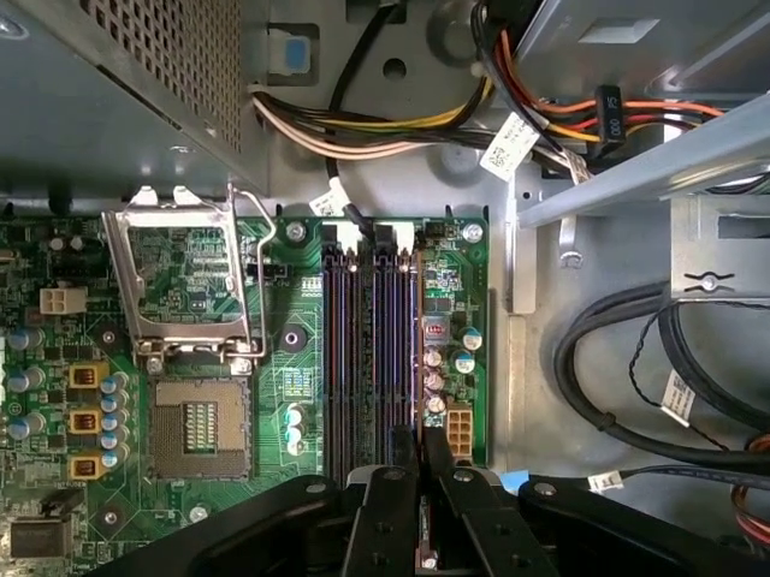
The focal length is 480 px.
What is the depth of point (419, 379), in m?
0.187
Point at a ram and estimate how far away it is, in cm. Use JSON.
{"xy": [418, 349], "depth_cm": 18.6}
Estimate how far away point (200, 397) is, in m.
0.192
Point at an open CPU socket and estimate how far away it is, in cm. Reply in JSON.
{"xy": [199, 421], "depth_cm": 19.3}
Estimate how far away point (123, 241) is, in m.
0.171
